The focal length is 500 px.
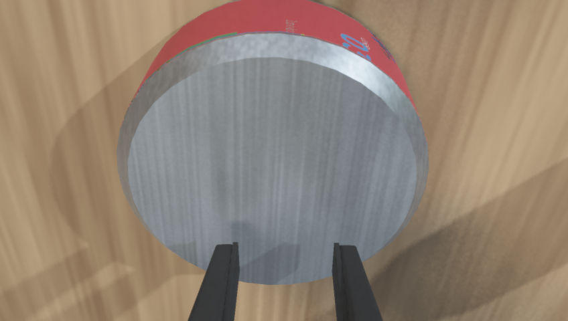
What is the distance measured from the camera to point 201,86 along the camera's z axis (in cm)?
11.7

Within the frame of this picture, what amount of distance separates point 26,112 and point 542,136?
0.17 m

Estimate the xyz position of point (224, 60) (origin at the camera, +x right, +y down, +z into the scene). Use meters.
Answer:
(-0.013, -0.023, 0.113)

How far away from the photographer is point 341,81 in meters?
0.12

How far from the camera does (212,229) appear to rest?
0.14m

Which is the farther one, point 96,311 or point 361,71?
point 96,311

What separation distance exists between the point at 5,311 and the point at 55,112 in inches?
4.50

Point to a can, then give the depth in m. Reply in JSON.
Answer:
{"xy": [273, 140], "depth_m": 0.125}

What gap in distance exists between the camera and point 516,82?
153 mm

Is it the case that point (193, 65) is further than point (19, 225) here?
No

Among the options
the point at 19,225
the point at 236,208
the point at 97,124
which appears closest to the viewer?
the point at 236,208

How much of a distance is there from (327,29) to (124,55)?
0.07 meters

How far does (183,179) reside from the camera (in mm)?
133

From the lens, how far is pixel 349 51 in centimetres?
11.5

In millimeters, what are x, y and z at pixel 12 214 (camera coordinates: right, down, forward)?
(-103, 20, 188)

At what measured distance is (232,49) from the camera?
0.11 m

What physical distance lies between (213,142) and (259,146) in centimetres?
1.2

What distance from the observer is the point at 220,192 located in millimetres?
135
